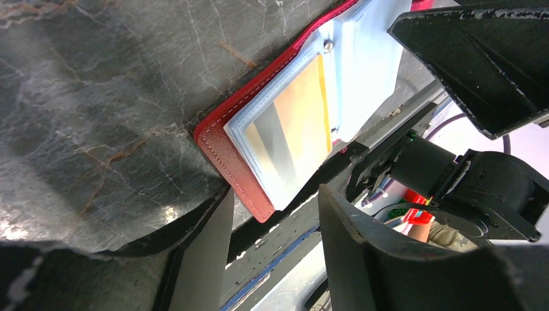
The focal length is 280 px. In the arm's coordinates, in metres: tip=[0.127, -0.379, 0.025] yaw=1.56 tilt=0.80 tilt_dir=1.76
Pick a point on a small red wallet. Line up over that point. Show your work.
Small red wallet: pixel (212, 139)
Going straight down, the gripper lands at: (264, 183)
Gap right in the image ≈ -0.022 m
Gap up in the image ≈ 0.040 m
Image right, in the arm's axes = (cos(yaw), sin(yaw)) = (cos(1.56), sin(1.56)) = (0.011, 1.000)
Image up, in the arm's axes = (-sin(yaw), cos(yaw)) = (-1.000, 0.011)
Move = gap right × image right + gap up × image up = -0.022 × (0.011, 1.000) + 0.040 × (-1.000, 0.011) = (-0.040, -0.022) m
New position = tip + move = (0.127, -0.379) + (-0.040, -0.022) = (0.087, -0.401) m
Length of the move = √((-0.040)² + (-0.022)²) = 0.046 m
Lined up before moving (within 0.02 m)? 0.046 ≥ 0.02, so no
